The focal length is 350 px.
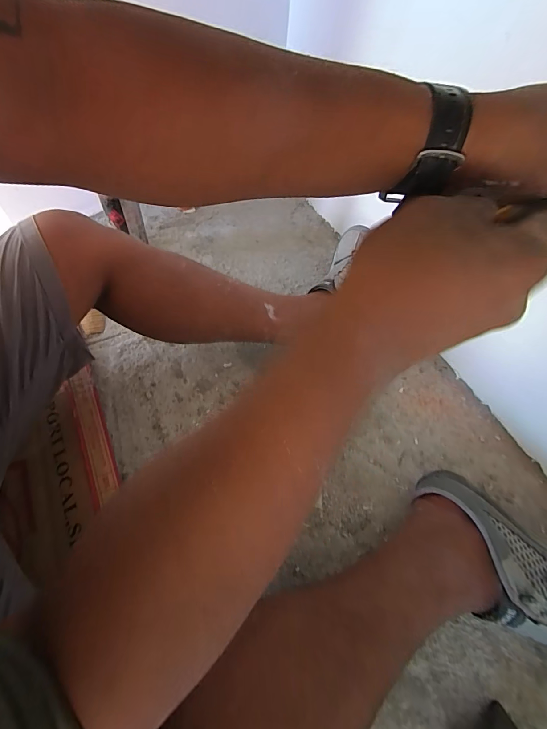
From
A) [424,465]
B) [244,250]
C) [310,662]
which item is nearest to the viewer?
[310,662]

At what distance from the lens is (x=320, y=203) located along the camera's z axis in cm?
76.8

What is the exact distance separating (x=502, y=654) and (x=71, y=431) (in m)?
0.581

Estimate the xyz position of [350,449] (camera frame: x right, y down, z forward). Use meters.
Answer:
(0.101, 0.117, 0.528)

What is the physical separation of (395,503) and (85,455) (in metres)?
0.421

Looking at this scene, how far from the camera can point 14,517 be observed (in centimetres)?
42.6

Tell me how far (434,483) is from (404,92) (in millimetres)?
412

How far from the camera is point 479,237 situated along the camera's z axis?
0.548 ft

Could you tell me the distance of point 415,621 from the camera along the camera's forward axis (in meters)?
0.351

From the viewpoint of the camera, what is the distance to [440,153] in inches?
7.82

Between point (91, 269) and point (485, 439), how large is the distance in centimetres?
59.1

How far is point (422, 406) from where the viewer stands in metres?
0.571

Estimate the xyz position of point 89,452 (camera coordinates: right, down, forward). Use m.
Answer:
(-0.263, 0.120, 0.465)

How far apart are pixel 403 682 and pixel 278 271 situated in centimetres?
62.0

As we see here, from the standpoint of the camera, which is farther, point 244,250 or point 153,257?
point 244,250

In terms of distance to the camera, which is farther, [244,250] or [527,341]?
[244,250]

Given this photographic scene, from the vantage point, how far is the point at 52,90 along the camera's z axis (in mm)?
158

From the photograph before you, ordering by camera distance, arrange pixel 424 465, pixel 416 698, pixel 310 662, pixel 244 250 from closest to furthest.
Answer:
1. pixel 310 662
2. pixel 416 698
3. pixel 424 465
4. pixel 244 250

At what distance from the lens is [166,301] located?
45.2 cm

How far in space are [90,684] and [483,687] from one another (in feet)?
1.442

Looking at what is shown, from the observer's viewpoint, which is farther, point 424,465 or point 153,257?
point 424,465

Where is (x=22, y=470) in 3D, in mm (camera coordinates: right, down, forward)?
(-360, 146, 459)

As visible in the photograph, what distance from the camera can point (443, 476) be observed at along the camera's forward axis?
1.534 ft
